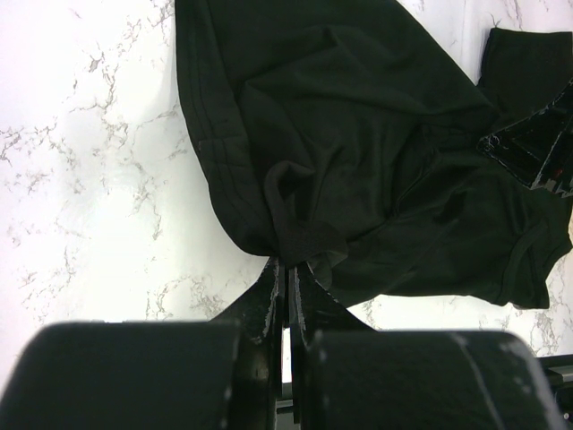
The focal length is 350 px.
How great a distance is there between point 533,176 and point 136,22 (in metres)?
0.357

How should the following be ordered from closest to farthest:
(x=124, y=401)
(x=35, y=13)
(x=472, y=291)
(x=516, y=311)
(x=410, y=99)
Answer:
(x=124, y=401)
(x=35, y=13)
(x=410, y=99)
(x=472, y=291)
(x=516, y=311)

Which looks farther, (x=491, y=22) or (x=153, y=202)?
(x=491, y=22)

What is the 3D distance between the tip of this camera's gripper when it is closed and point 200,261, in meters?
0.182

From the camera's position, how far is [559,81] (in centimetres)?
42.3

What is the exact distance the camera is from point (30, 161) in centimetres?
26.8

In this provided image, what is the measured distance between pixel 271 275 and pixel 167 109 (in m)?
0.236

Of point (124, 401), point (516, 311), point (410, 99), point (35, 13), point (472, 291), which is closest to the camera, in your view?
point (124, 401)

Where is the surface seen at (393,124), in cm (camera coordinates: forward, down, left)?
(35.4, -9.3, -10.3)

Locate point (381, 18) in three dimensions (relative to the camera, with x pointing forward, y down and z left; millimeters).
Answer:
(342, -195, -89)

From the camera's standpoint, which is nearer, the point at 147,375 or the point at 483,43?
the point at 147,375

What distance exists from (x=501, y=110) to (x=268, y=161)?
0.284 m

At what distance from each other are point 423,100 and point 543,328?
34.3 cm

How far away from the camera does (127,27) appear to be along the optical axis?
0.937ft

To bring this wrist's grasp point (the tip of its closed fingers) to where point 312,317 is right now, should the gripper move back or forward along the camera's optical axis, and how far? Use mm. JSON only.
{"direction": "back", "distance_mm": 69}

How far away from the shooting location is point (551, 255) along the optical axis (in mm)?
438

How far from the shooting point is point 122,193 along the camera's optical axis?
0.290 m

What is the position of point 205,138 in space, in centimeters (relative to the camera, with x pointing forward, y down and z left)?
(28.2, -6.3, 6.9)

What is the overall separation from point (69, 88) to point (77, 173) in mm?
67

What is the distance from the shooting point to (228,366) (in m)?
0.033

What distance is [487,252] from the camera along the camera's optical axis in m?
0.402

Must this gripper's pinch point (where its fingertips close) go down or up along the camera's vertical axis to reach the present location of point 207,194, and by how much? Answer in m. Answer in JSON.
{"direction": "up", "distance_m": 0.038}

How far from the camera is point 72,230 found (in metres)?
0.279

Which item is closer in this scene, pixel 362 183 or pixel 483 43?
pixel 362 183

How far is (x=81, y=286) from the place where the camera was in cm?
28.3

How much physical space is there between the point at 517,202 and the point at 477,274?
0.099m

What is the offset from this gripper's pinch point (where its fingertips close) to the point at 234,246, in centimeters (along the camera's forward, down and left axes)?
(17.2, 0.9, 5.1)
